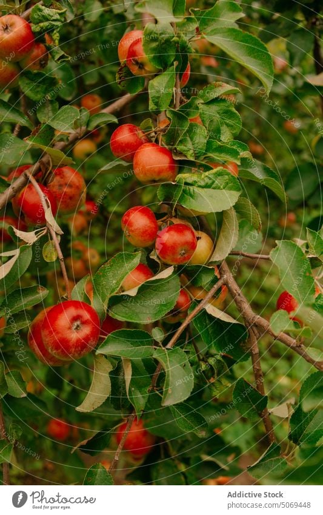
### Quick one: depth of the red apple seen at x=71, y=330?
Roughly 78.6 centimeters.

### Could you tell me the width of the green leaf seen at x=203, y=191?
Roughly 4.4 centimeters.

### the red apple seen at x=71, y=330, width
Roughly 6.3 centimeters.

### The green leaf seen at x=203, y=191: how long?
Roughly 9.2 centimeters.

### How far does the camera sit from the ripe apple seen at x=39, y=342?
Roughly 85.0 centimeters.

